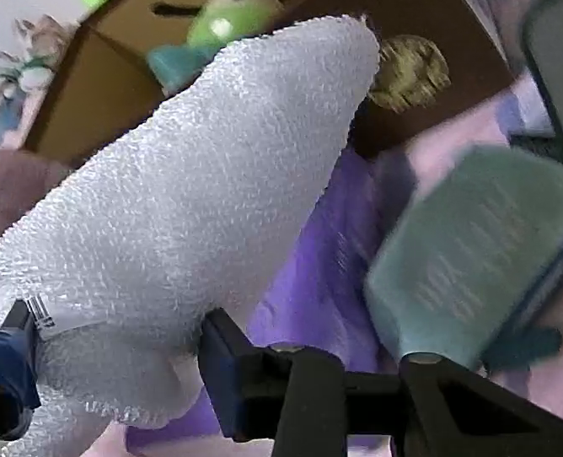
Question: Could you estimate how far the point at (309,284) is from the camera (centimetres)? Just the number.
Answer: 25

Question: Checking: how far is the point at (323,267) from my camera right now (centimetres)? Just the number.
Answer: 26

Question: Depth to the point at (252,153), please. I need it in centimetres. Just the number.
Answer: 13

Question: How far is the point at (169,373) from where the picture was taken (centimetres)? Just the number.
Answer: 13

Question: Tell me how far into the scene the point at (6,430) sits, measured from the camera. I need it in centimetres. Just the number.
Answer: 9

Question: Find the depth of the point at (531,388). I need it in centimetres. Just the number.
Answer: 22

